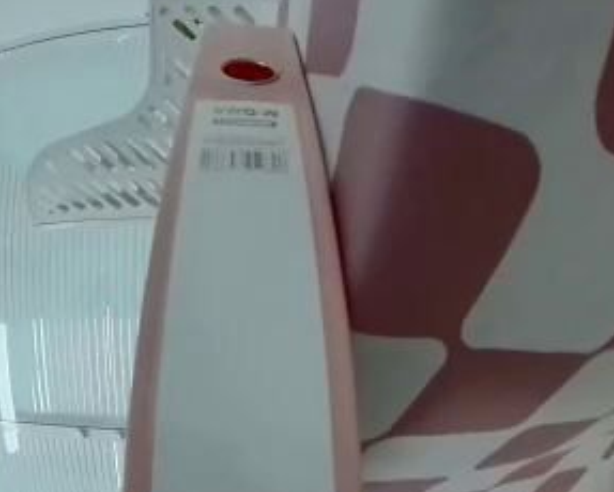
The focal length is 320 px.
(1) Please tell me whether pixel (50, 351) or pixel (165, 291) is farther from the camera. Tell me briefly.
Solution: Looks like pixel (50, 351).
(2) how far away is pixel (41, 343) from pixel (103, 204)
Answer in a sentence.
Solution: They're about 519 millimetres apart.
(3) If I'm looking through this camera, how far away is pixel (41, 343)? Tell me briefly.
Solution: Approximately 599 millimetres.
(4) Between pixel (101, 467) and pixel (103, 204), what's closest to the camera? Tell me briefly.
Solution: Pixel (103, 204), I think.
(5) How far into the scene is pixel (137, 202), counting from the camera? Tell me briefly.
Solution: Around 382 millimetres.
